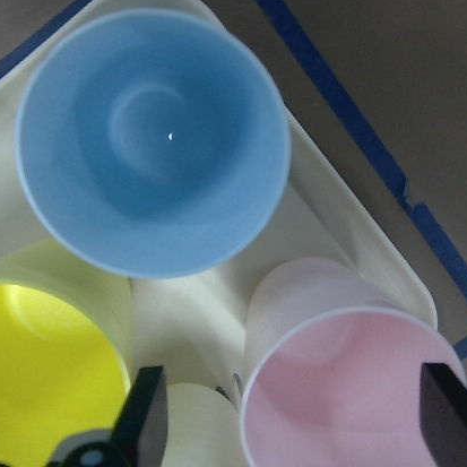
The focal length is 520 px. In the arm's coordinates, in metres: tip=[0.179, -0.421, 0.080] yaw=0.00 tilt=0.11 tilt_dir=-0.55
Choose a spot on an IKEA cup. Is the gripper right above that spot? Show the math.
IKEA cup: at (7, 362)
Where the gripper would land: (264, 301)
Gap right in the image ≈ -0.108 m
Gap up in the image ≈ -0.018 m
Image right, in the arm's axes = (cos(yaw), sin(yaw)) = (cos(0.00), sin(0.00)) = (1.000, 0.000)
Image up, in the arm's axes = (-sin(yaw), cos(yaw)) = (0.000, 1.000)
Move = gap right × image right + gap up × image up = -0.108 × (1.000, 0.000) + (-0.018) × (0.000, 1.000) = (-0.108, -0.018) m
Goal = tip + move = (0.179, -0.421) + (-0.108, -0.018) = (0.071, -0.439) m
Distance to move = √((-0.108)² + (-0.018)²) = 0.109 m
Lined up (within 0.02 m)? 0.109 ≥ 0.02, so no
